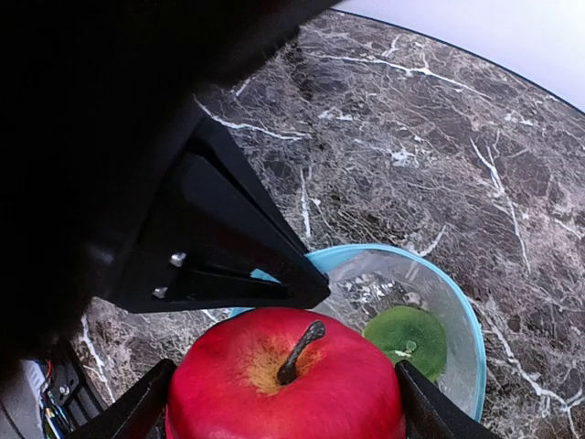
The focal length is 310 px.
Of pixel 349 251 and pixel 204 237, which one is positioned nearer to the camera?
pixel 204 237

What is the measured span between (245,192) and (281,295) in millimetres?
46

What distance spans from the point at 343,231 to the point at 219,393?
0.869 ft

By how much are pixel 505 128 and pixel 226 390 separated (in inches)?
16.38

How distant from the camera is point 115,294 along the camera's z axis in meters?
0.098

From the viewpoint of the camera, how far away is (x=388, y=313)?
247mm

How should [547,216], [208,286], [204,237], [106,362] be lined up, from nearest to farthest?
[204,237] → [208,286] → [547,216] → [106,362]

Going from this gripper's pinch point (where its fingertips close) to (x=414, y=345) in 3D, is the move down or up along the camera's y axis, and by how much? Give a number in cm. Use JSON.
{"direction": "down", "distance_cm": 4.8}

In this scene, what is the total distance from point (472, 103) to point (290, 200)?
0.275 m

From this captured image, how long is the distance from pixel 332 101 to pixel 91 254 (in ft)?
1.290

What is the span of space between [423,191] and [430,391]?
279mm

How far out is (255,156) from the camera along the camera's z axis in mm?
389

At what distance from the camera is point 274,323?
0.093 metres

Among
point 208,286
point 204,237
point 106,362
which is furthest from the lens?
point 106,362

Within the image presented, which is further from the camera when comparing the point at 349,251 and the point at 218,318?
the point at 218,318

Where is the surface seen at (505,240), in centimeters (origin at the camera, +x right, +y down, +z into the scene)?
(23.0, 2.1, 26.9)

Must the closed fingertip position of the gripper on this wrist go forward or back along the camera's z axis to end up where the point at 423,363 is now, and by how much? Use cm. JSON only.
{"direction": "forward", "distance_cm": 11.8}

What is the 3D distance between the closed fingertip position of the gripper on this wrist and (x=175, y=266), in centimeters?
5.1

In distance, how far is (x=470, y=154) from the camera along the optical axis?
12.48 inches

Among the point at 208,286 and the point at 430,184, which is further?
the point at 430,184

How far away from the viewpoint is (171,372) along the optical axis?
0.086 metres

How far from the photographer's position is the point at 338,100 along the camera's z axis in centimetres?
39.5

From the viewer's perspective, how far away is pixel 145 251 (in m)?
0.086

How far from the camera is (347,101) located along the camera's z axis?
0.390 metres

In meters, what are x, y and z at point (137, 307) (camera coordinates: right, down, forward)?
(-0.054, 0.032, 0.105)

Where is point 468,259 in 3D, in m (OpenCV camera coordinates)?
(0.183, 0.039, 0.273)

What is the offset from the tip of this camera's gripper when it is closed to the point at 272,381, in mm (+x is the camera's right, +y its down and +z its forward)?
(-3, -10, -20)
